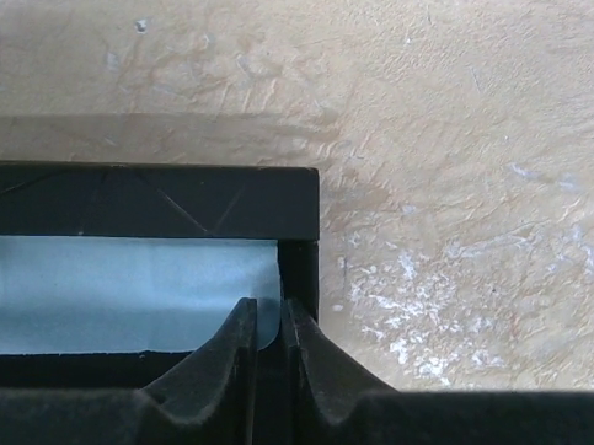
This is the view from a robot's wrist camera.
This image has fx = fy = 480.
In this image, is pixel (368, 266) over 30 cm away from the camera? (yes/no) No
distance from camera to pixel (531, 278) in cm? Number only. 17.1
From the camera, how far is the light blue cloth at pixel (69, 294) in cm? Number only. 14.8
